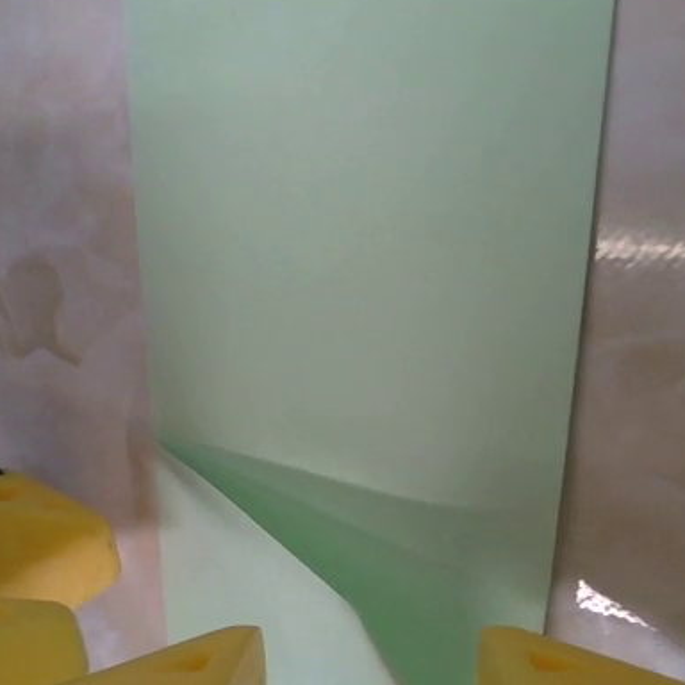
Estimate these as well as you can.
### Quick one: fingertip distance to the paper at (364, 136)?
The gap is 0.077 m.

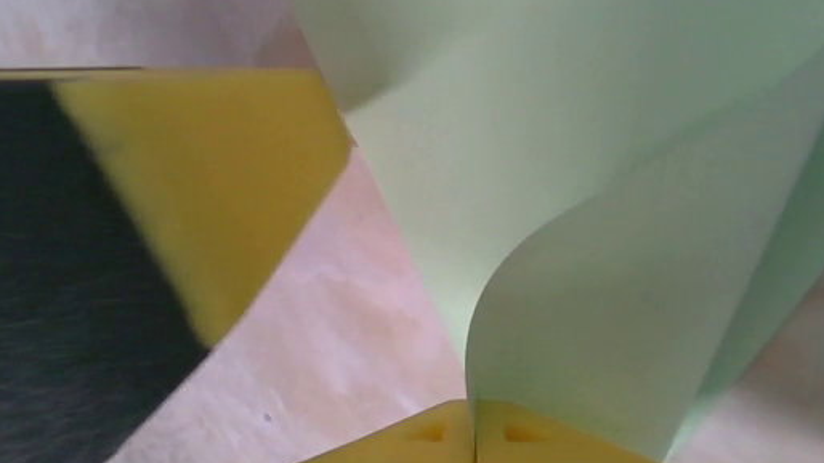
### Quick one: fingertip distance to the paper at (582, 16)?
The gap is 0.061 m.

